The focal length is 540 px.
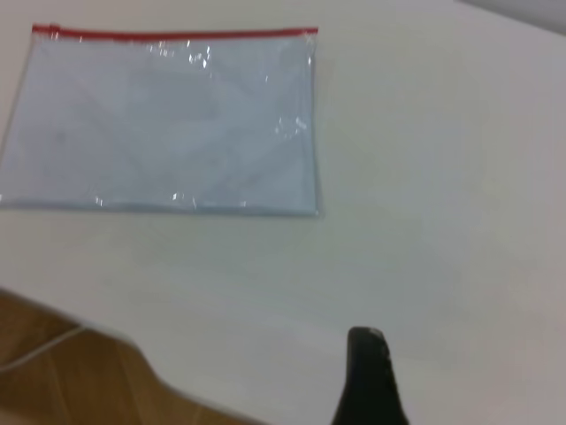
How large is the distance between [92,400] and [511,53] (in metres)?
1.10

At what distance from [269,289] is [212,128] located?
7.51 inches

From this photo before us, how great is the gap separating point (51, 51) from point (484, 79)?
0.50 metres

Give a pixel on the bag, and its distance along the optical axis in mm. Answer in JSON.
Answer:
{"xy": [168, 125], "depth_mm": 575}

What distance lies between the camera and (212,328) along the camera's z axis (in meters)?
0.47

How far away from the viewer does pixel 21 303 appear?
0.48 metres

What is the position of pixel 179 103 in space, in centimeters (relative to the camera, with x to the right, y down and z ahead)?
(-10.8, -12.5, 59.0)

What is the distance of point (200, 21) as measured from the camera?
0.65 m

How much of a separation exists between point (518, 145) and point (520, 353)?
9.25 inches

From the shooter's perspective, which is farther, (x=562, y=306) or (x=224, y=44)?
(x=224, y=44)

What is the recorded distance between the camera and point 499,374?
18.65 inches

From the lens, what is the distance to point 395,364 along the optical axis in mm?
471

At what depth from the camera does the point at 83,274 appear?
0.49 meters

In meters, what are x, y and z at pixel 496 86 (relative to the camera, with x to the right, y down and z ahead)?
(0.256, -0.154, 0.637)

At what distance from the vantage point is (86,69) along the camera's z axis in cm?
60.4

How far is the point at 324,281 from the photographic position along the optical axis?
1.652 feet

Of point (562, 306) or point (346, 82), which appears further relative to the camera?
point (346, 82)
